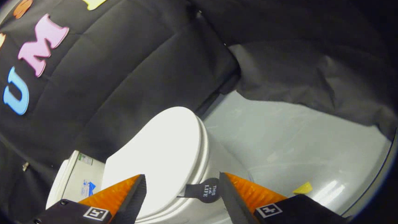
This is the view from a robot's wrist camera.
**Compute the depth of the grey floor at x=299, y=145 in camera coordinates.**
Looking through the camera, the grey floor at x=299, y=145 is about 59.1 cm away.

**What depth does the camera see the spot at pixel x=182, y=27 at?**
Measured from the camera, the spot at pixel x=182, y=27 is 65.4 cm away.

**Is the spot at pixel x=171, y=94 less than 40 cm out from the lens?**
No.

**Which is nearer in depth, the spot at pixel x=205, y=103 or the spot at pixel x=271, y=184?**
Out of the spot at pixel x=205, y=103 and the spot at pixel x=271, y=184, closest to the camera is the spot at pixel x=271, y=184.

**What depth would a depth sensor at the camera report for the spot at pixel x=283, y=170?**
The spot at pixel x=283, y=170 lies at roughly 56.5 cm from the camera.

**What's the spatial distance between the spot at pixel x=59, y=133 and the grey floor at x=299, y=145?**
Straight-line distance, the spot at pixel x=59, y=133 to the grey floor at x=299, y=145: 133.4 cm.

**How far into the scene is the spot at pixel x=59, y=133, counting from the camera?**
The spot at pixel x=59, y=133 is at a depth of 63.2 cm.

**From the camera, how far is the spot at pixel x=109, y=57?**
The depth of the spot at pixel x=109, y=57 is 59.2 cm.

